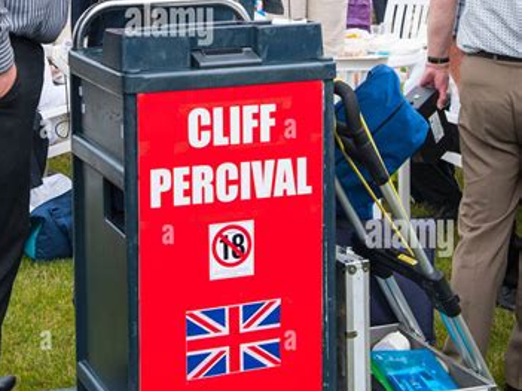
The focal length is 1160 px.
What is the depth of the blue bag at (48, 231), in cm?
596.5
